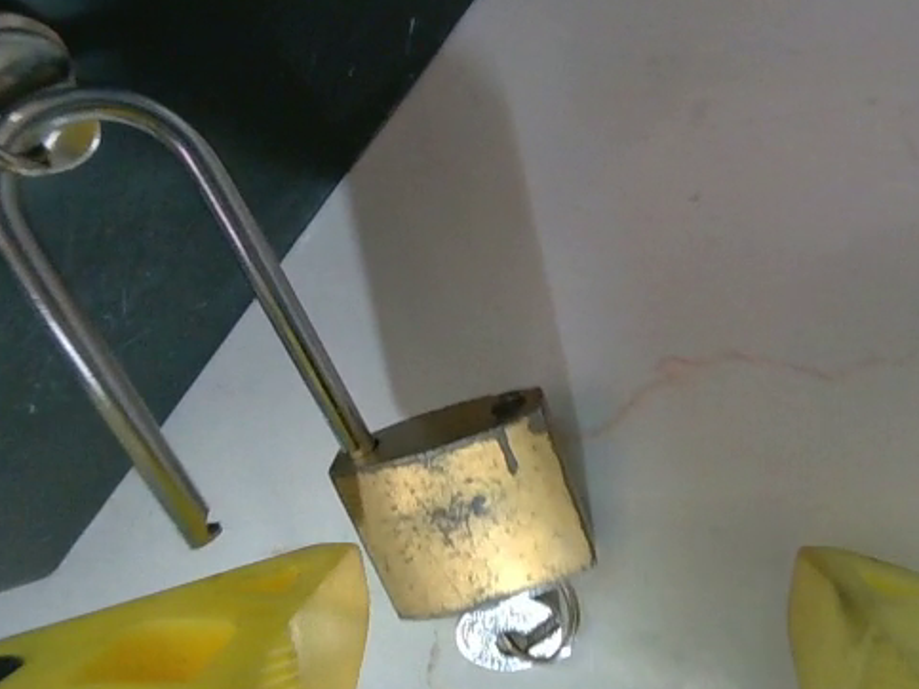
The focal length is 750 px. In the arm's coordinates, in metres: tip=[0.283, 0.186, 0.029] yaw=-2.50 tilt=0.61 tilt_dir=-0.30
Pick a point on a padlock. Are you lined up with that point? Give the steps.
Padlock: pixel (465, 505)
Where the gripper would land if lowered vertically: (595, 568)
Offset right in the image ≈ -0.013 m
Offset up in the image ≈ 0.010 m
Image right, in the arm's axes = (cos(yaw), sin(yaw)) = (cos(-2.50), sin(-2.50)) = (-0.801, -0.598)
Image up, in the arm's axes = (-sin(yaw), cos(yaw)) = (0.598, -0.801)
Move = offset right · image right + offset up · image up = -0.013 · (-0.801, -0.598) + 0.010 · (0.598, -0.801) = (0.016, 0.000) m
Target = tip + move = (0.283, 0.186) + (0.016, 0.000) = (0.299, 0.186) m
Distance to move = √(0.016² + 0.000²) = 0.016 m
Lined up (within 0.02 m)? 0.016 < 0.02, so yes
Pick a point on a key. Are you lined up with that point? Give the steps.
Key: pixel (516, 632)
Where the gripper would land if lowered vertically: (595, 568)
Offset right in the image ≈ -0.016 m
Offset up in the image ≈ -0.015 m
Image right, in the arm's axes = (cos(yaw), sin(yaw)) = (cos(-2.50), sin(-2.50)) = (-0.801, -0.598)
Image up, in the arm's axes = (-sin(yaw), cos(yaw)) = (0.598, -0.801)
Move = offset right · image right + offset up · image up = -0.016 · (-0.801, -0.598) + (-0.015) · (0.598, -0.801) = (0.004, 0.022) m
Target = tip + move = (0.283, 0.186) + (0.004, 0.022) = (0.287, 0.208) m
Distance to move = √(0.004² + 0.022²) = 0.022 m
Lined up (within 0.02 m)? 0.022 ≥ 0.02, so no
